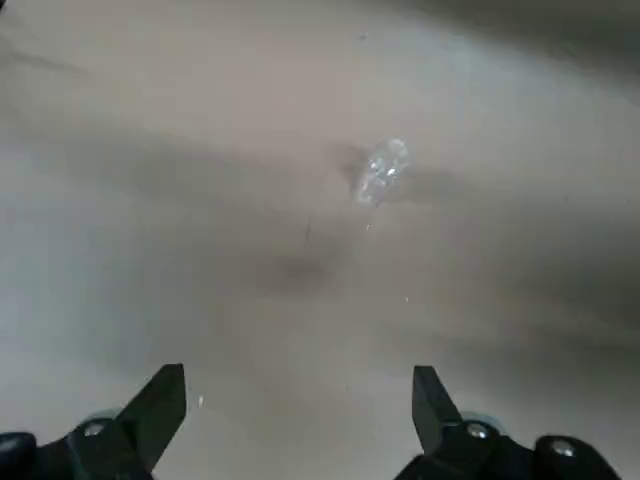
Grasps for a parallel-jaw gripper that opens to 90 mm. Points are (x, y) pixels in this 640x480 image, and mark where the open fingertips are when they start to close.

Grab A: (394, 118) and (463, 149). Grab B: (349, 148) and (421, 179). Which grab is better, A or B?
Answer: B

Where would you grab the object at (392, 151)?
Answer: [[360, 153], [409, 179]]

